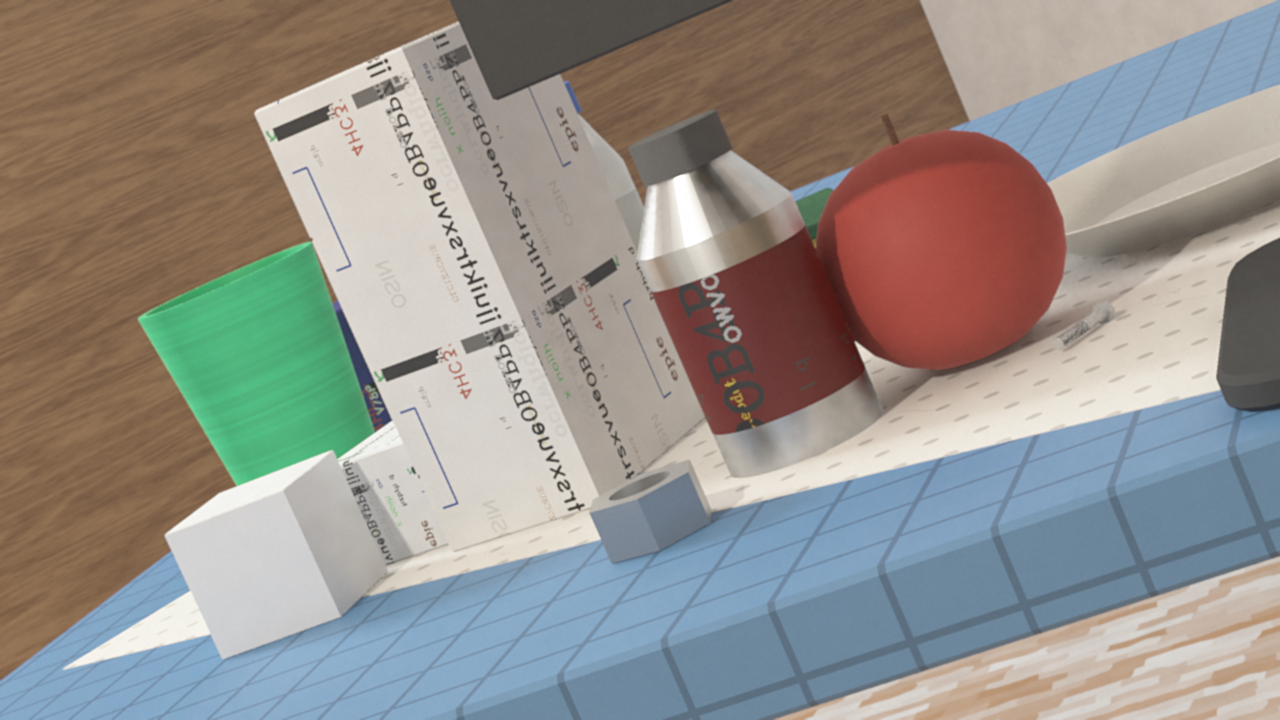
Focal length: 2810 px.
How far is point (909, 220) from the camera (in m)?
0.865
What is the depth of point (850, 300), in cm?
88.2
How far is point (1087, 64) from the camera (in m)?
5.081
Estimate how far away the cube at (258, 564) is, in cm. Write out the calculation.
True span ≈ 6.4 cm
Edges: (193, 594), (363, 517)
Span in the image = √((363 - 193)² + (594 - 517)²) = 187 px
Distance from the camera = focal length × true span / span in the image = 2810 × 6.4 / 187 = 96.2 cm
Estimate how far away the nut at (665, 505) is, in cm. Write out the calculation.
True span ≈ 3.4 cm
Edges: (599, 535), (702, 489)
Span in the image = √((702 - 599)² + (535 - 489)²) = 113 px
Distance from the camera = focal length × true span / span in the image = 2810 × 3.4 / 113 = 84.5 cm
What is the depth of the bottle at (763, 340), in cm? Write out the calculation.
True span ≈ 11.0 cm
Edges: (671, 126), (813, 456)
Span in the image = √((813 - 671)² + (456 - 126)²) = 359 px
Distance from the camera = focal length × true span / span in the image = 2810 × 11.0 / 359 = 86.1 cm
